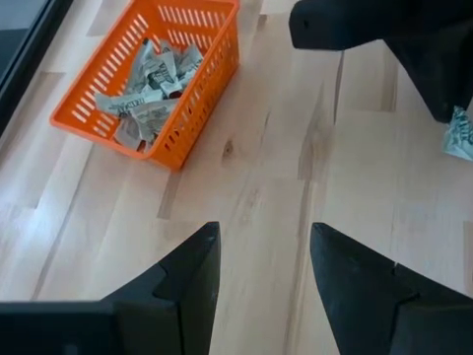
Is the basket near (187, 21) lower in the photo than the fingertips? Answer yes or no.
no
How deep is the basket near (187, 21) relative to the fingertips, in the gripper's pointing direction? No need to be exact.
about 9 inches
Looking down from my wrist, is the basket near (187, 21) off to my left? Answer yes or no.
yes
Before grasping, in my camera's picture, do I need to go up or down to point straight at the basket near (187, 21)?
up
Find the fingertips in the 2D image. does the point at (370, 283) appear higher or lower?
lower
